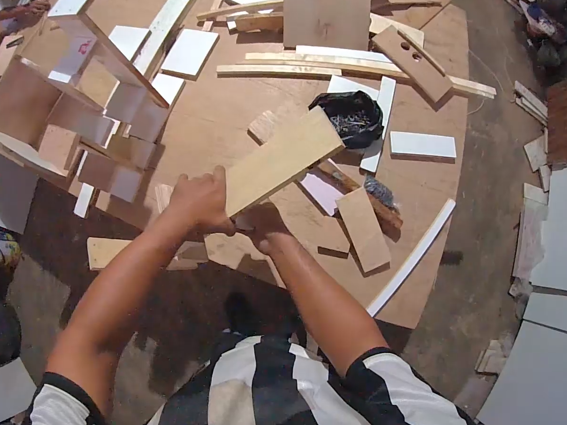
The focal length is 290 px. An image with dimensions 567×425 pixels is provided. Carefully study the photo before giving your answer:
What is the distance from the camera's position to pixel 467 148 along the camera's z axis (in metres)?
1.33

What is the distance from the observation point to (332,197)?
73.9 centimetres

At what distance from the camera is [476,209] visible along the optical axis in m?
1.34

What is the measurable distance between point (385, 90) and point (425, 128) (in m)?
0.16

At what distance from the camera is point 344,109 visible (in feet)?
2.49

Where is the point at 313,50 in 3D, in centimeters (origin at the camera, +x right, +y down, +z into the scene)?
(10.2, -49.5, 79.5)

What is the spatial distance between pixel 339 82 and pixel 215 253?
0.59 meters

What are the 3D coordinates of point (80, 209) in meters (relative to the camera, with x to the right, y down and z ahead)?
(-0.638, -0.004, 0.755)

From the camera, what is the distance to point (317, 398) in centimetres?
33.2

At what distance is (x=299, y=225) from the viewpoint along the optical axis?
0.77 m

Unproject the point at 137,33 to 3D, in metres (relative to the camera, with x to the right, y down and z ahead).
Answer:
(-0.348, -0.438, 0.543)

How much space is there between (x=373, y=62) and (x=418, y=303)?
0.73 meters

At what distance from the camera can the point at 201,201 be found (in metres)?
0.46

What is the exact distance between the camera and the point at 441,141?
755 mm

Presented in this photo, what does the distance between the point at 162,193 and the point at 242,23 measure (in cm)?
64.3

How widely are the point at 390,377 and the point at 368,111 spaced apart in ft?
2.17

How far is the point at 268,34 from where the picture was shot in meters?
0.81
